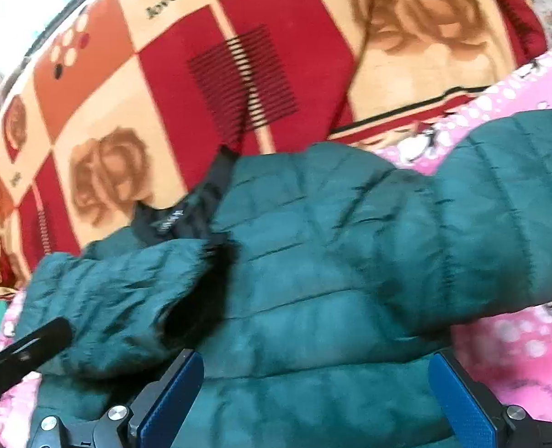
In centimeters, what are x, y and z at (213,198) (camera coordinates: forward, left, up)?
(30.2, 6.8, 2.9)

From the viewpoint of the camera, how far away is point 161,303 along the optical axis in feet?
0.57

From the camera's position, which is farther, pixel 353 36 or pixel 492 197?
pixel 353 36

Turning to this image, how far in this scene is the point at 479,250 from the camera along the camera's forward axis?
0.11m

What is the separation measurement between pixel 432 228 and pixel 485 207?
0.03m

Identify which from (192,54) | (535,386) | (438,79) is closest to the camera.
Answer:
(535,386)

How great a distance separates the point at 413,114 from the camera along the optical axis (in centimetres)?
27.9

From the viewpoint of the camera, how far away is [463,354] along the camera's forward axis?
0.12 m

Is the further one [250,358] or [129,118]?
[129,118]

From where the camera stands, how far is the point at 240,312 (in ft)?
0.62

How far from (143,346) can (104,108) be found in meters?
0.38

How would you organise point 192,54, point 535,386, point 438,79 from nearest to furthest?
1. point 535,386
2. point 438,79
3. point 192,54

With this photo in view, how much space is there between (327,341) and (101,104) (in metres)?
0.46

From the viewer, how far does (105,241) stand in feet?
1.22

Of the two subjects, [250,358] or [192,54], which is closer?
[250,358]

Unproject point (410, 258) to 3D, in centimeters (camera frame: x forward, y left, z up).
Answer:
(13.3, -6.9, -1.7)

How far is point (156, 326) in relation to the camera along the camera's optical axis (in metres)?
0.16

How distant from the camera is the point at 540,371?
9.2 centimetres

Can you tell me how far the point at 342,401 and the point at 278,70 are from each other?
0.34 m

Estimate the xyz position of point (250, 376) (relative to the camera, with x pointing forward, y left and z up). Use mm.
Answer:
(147, 17, -88)

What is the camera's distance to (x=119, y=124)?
1.182 feet

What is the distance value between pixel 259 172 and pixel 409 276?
20.2 cm

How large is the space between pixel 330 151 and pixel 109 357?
257 millimetres
